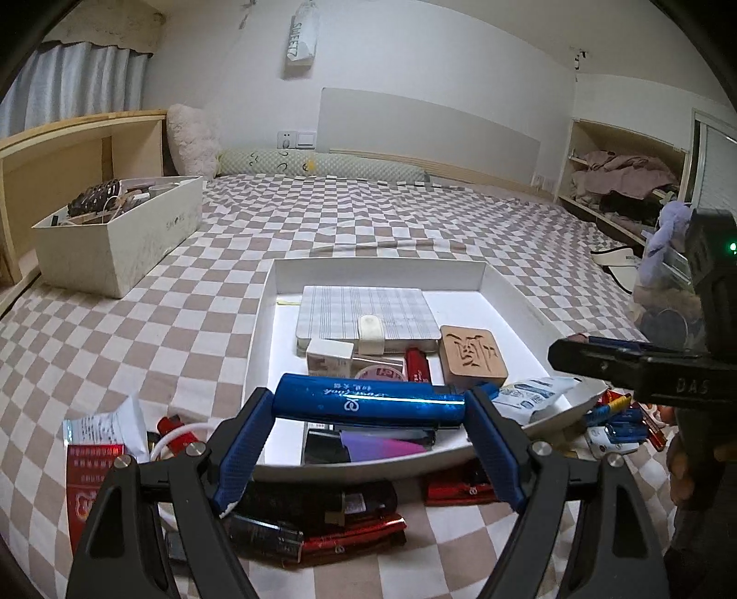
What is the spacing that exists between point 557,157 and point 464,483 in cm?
180.2

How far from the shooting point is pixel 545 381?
226 millimetres

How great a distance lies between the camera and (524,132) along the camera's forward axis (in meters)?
1.098

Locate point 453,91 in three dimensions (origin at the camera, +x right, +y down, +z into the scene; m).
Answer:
(0.411, -1.047, 0.970)

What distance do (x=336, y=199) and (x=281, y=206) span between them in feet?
0.546

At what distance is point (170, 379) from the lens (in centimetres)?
21.3

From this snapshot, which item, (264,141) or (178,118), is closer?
(178,118)

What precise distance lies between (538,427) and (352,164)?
45.17 inches

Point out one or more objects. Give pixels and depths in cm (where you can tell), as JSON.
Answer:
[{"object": "small white box", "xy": [329, 356], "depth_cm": 23.7}, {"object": "white tray", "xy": [377, 269], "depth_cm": 37.6}, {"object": "blue lighter", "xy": [369, 401], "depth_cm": 11.1}, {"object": "red lighter", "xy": [417, 364], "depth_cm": 26.1}, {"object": "carved wooden block", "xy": [472, 359], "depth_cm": 25.9}, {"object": "toothpaste tube", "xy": [99, 442]}]

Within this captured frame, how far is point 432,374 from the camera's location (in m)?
0.267

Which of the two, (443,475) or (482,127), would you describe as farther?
(482,127)

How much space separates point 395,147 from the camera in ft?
3.688

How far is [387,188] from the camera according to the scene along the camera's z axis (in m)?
0.944

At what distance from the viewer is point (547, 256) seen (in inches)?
24.52

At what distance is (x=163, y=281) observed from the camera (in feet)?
1.144

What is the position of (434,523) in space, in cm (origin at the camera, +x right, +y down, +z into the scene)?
(4.6, 14.0, 14.9)

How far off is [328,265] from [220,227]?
13.36 inches
